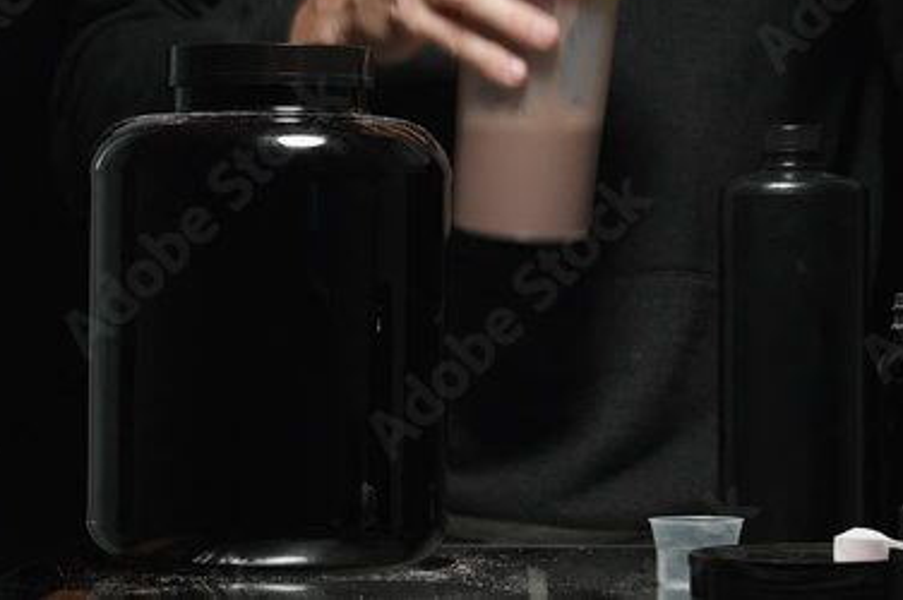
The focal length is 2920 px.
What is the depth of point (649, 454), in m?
2.618
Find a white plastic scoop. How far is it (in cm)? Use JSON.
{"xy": [882, 546], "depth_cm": 165.0}
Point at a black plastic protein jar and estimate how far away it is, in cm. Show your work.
Location: (267, 318)
Edges: (262, 562), (272, 49)
Span in pixels = √((272 - 262)² + (562 - 49)²) = 513 px
Physical span ≈ 30.6 cm
Depth = focal length · physical span / span in pixels = 2920 · 30.6 / 513 = 174.2 cm
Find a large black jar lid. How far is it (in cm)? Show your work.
Location: (267, 66)
Edges: (169, 63), (368, 66)
Span in pixels = √((368 - 169)² + (66 - 63)²) = 199 px
Physical span ≈ 12.0 cm
Depth = focal length · physical span / span in pixels = 2920 · 12.0 / 199 = 176.1 cm
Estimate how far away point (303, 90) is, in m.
1.765
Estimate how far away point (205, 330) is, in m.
1.737
